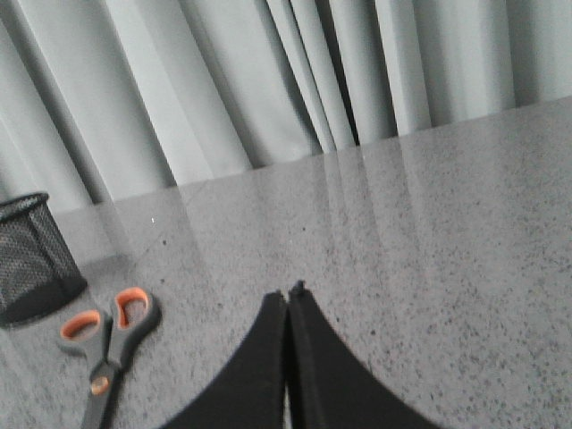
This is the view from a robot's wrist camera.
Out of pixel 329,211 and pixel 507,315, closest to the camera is pixel 507,315.
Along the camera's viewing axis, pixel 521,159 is 43.0 centimeters out.
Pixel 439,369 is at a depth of 21.7 centimeters.
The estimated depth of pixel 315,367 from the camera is 7.7 centimeters.
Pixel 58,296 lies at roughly 40.6 centimeters from the camera.
